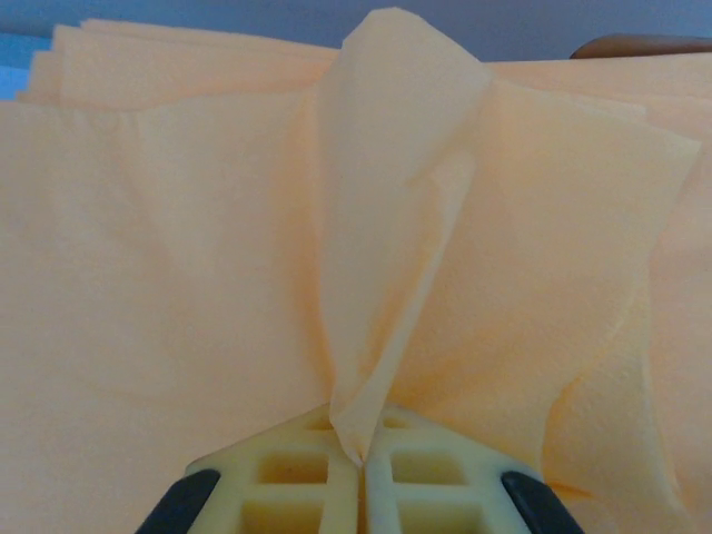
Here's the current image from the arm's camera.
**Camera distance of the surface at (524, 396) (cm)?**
9 centimetres

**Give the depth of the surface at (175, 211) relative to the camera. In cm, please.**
10 centimetres

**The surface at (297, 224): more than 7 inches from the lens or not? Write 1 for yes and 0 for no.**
0

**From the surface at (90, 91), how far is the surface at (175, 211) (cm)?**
4 centimetres

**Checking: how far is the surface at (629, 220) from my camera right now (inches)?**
4 inches

